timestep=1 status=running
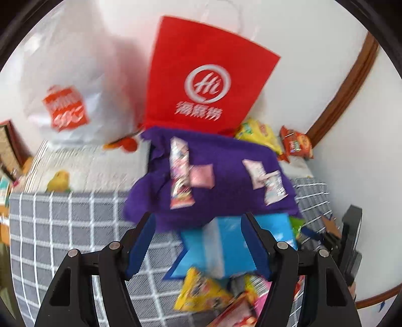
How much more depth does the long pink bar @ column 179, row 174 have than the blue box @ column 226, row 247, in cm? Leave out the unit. 7.8
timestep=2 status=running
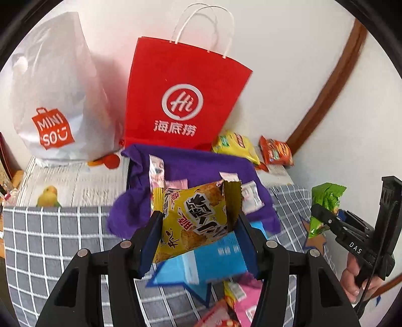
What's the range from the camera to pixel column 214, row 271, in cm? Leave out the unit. 19.1
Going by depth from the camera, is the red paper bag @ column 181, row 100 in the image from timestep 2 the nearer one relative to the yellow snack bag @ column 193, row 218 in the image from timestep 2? no
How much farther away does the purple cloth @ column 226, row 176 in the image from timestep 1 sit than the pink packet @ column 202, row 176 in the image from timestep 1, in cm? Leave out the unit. 4.4
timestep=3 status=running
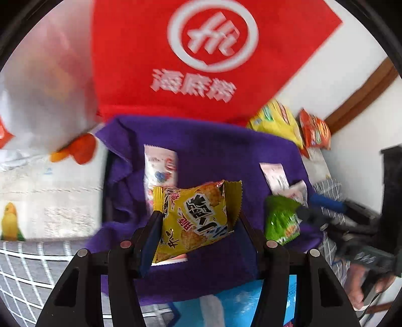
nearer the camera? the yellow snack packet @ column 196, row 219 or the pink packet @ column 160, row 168 yellow snack packet
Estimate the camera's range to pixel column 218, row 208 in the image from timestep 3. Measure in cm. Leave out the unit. 10.0
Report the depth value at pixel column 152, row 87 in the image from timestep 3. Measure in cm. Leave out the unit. 14.5
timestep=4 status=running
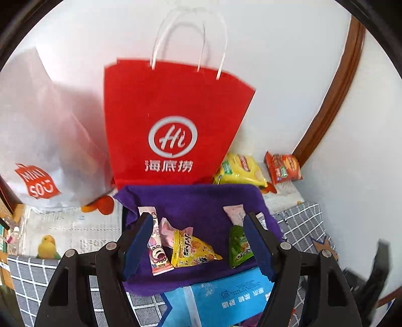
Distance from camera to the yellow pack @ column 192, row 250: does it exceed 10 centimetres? yes
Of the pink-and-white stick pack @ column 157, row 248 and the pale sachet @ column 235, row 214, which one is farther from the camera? pale sachet
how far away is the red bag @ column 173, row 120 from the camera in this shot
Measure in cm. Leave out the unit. 22.9
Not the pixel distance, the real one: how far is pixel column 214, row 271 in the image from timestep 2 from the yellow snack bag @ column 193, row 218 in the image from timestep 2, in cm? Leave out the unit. 14.9
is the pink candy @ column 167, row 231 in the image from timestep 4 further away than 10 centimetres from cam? yes
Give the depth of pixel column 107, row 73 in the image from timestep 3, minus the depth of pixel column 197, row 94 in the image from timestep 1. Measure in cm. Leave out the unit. -16.4
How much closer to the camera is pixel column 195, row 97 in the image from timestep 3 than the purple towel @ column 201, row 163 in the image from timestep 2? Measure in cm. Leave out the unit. 23.2
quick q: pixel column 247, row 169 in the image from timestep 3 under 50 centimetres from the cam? yes
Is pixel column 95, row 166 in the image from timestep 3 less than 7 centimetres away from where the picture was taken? no
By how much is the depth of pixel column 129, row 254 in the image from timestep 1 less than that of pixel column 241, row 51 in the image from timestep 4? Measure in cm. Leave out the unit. 18.0
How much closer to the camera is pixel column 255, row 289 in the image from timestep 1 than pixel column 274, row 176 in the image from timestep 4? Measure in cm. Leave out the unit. 32.3
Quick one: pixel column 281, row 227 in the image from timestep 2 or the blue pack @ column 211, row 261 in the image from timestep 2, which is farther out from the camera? pixel column 281, row 227 in the image from timestep 2
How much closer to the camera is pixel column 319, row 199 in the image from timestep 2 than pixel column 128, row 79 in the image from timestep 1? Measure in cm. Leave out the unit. 9.2
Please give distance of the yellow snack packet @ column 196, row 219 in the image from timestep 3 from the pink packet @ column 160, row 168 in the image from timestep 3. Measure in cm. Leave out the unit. 6.6
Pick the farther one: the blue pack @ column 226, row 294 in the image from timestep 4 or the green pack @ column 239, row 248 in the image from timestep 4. green pack
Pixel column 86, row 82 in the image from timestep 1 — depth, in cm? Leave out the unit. 15.9
